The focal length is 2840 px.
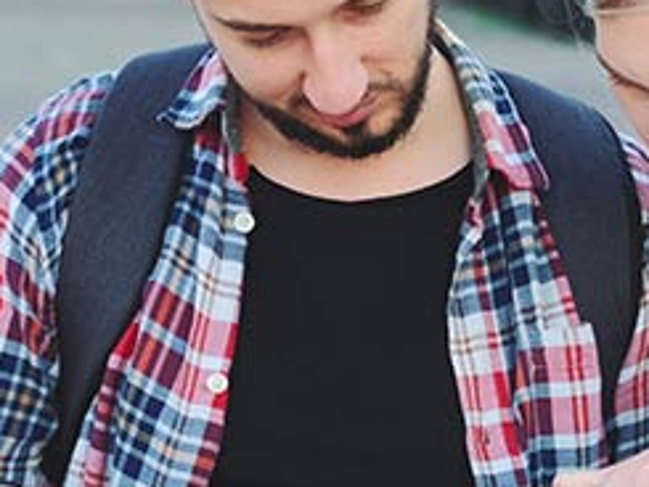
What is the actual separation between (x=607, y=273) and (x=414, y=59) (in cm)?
22

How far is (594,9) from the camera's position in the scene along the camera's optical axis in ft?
6.63

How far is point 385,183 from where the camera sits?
2232 millimetres

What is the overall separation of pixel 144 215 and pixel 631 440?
41cm

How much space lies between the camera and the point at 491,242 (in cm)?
218

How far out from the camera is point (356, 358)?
7.18ft

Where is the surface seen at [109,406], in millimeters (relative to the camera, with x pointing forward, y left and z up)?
(2162, 162, -123)

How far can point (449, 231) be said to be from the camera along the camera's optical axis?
2215 millimetres

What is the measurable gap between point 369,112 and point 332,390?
0.22 metres

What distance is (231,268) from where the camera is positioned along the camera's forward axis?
2154 mm

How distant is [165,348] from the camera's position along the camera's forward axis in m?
2.15

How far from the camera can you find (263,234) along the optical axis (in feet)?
7.23

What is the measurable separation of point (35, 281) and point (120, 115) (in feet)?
0.48

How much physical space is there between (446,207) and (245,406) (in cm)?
22

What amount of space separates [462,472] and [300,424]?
0.42 feet

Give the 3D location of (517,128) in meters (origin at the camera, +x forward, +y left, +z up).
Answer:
(2.22, -0.15, 0.09)

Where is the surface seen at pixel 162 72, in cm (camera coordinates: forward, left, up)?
(223, 13, 13)

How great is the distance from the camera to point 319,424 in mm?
2180
